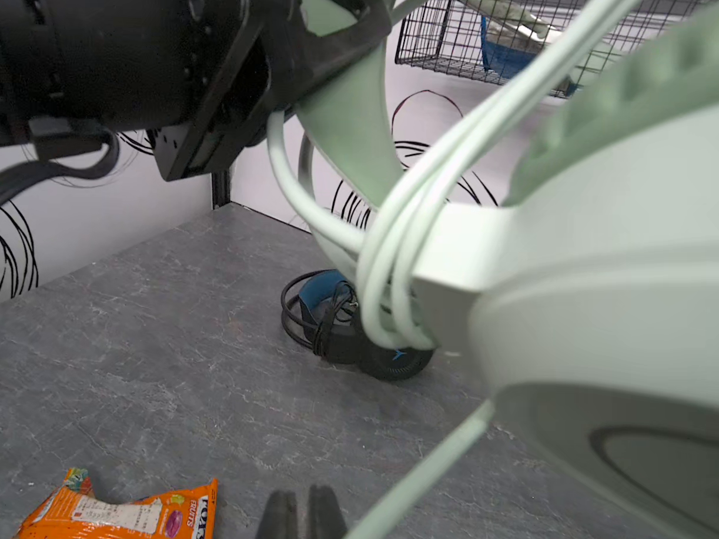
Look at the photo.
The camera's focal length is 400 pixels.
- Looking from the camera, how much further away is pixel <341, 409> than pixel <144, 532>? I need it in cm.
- The range offset of pixel <341, 409> beyond pixel <144, 532> is 18.4 centimetres.
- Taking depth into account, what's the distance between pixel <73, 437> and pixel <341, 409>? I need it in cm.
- Taking depth into account, pixel <73, 437> and pixel <341, 409> are 27.3 centimetres apart.
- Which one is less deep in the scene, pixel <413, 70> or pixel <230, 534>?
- In this photo, of pixel <413, 70> and pixel <230, 534>, the one closer to the camera is pixel <230, 534>.
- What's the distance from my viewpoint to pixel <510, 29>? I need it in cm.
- Looking through the camera, pixel <510, 29> is about 40.4 centimetres away.
